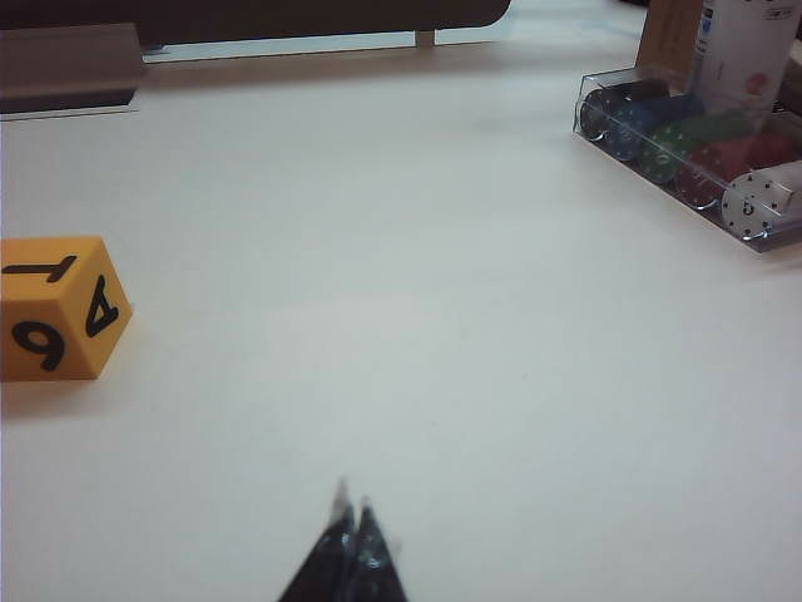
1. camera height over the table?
The camera is at 8in.
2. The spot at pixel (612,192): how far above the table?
It's 0in up.
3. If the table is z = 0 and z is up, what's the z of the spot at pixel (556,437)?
It's 0in up.
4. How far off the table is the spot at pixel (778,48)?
Its height is 3in.
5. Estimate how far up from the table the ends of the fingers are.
I'd estimate 4in.
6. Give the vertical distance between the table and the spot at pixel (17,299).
Its height is 2in.
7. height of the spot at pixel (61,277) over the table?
Its height is 2in.
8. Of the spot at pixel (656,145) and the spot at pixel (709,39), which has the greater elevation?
It's the spot at pixel (709,39).
